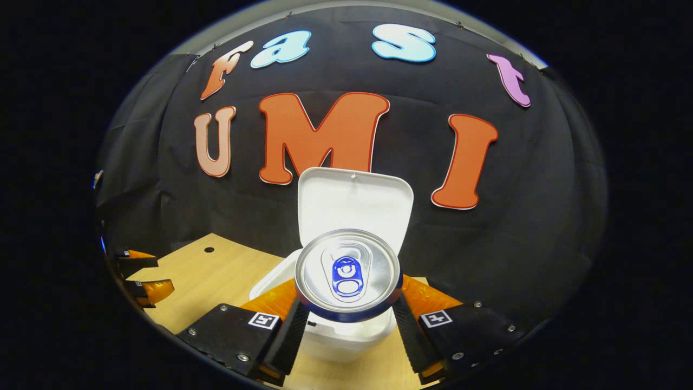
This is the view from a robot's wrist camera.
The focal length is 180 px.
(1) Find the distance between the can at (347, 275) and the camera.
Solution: 7.9 cm
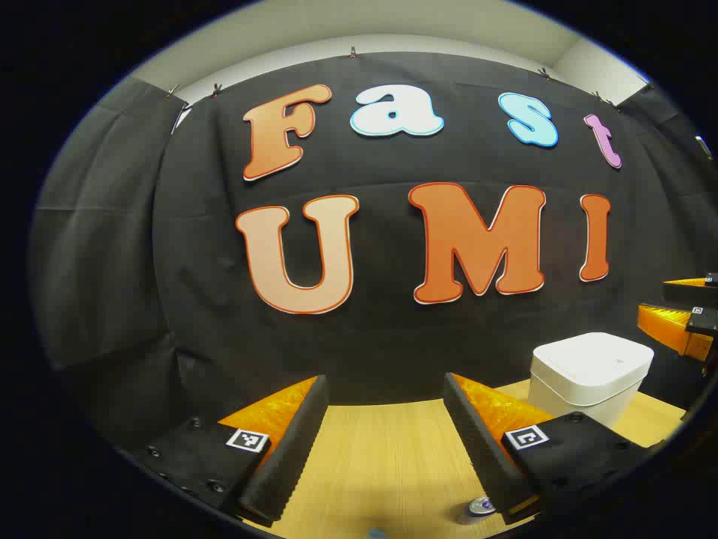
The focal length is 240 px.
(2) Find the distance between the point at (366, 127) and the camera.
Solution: 50.6 cm
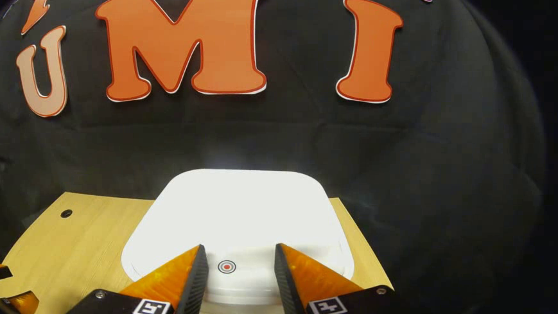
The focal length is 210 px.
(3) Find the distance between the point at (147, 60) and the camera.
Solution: 28.5 cm
